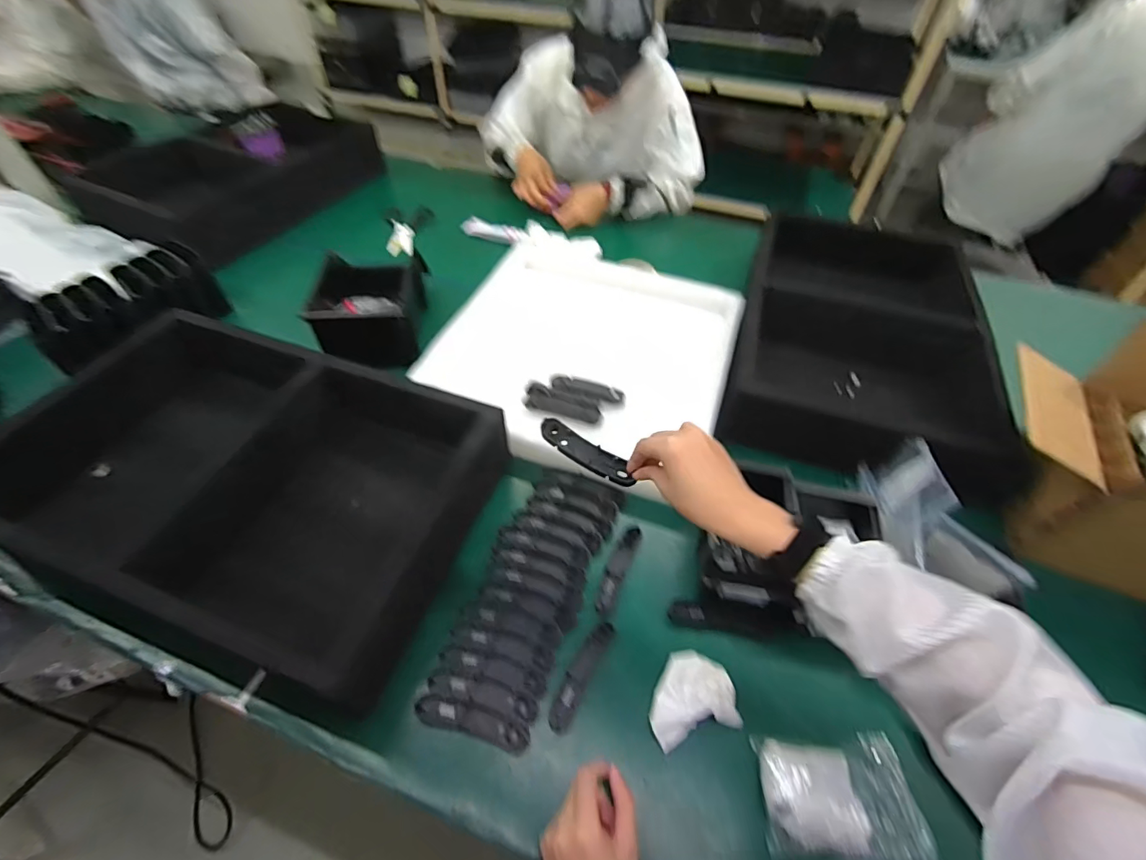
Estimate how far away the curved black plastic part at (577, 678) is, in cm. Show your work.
Opposite edges: (607, 622), (552, 730)
True size ≈ 13.4 cm
Size in pixels = √((607 − 552)² + (730 − 622)²) = 121 px
Focal length ≈ 490 px
Distance = focal length × true size ÷ size in pixels = 490 × 13.4 ÷ 121 = 54.3 cm
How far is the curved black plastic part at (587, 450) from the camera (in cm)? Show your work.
Opposite edges: (541, 425), (636, 483)
True size ≈ 12.3 cm
Size in pixels = √((636 − 541)² + (483 − 425)²) = 111 px
Distance = focal length × true size ÷ size in pixels = 490 × 12.3 ÷ 111 = 54.3 cm
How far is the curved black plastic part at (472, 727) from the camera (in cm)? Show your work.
Opposite edges: (414, 704), (529, 742)
True size ≈ 12.7 cm
Size in pixels = √((529 − 414)² + (742 − 704)²) = 121 px
Distance = focal length × true size ÷ size in pixels = 490 × 12.7 ÷ 121 = 51.4 cm
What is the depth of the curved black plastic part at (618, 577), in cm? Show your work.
Opposite edges: (633, 526), (598, 615)
True size ≈ 12.2 cm
Size in pixels = √((633 − 598)² + (615 − 526)²) = 96 px
Distance = focal length × true size ÷ size in pixels = 490 × 12.2 ÷ 96 = 62.3 cm
